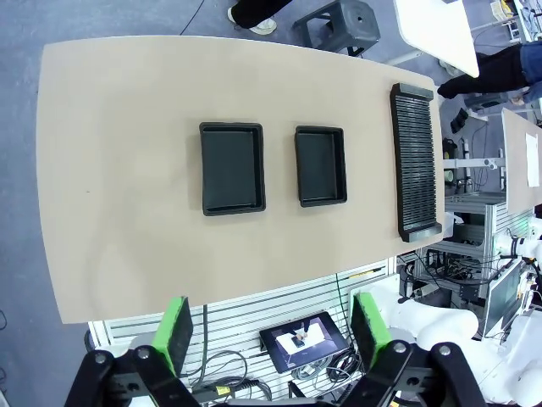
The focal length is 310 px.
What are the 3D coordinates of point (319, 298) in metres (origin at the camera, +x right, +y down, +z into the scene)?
(0.155, 0.292, 0.947)

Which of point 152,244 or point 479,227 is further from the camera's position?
point 479,227

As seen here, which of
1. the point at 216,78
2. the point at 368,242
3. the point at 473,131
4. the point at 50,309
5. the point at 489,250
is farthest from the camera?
the point at 473,131

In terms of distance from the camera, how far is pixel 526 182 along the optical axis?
4.788 feet

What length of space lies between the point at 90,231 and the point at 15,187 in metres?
1.011

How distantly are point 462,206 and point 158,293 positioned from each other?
5.886ft

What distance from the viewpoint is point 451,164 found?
176.6 cm

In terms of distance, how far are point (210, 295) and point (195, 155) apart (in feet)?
1.006

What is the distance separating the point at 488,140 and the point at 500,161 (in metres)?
1.941

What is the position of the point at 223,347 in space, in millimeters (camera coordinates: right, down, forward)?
(-140, 409, 823)

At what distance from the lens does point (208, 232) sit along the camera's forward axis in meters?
0.641

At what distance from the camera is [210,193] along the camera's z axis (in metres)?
0.636

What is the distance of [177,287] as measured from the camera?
0.619 meters

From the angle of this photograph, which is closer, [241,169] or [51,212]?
[51,212]

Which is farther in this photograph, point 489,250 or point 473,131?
point 473,131

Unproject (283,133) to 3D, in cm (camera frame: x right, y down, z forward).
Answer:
(2.7, -17.2, 70.0)

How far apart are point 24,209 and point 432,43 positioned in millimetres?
1907

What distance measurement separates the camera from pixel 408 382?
0.100 metres

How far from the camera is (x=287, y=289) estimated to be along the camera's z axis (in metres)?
0.893

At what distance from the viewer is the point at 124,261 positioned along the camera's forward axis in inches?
22.35

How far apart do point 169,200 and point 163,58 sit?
304 mm

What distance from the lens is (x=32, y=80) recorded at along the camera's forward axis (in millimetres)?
1054

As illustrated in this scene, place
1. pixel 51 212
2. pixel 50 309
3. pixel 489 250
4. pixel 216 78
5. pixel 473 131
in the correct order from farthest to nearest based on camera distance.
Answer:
pixel 473 131 > pixel 489 250 > pixel 50 309 > pixel 216 78 > pixel 51 212
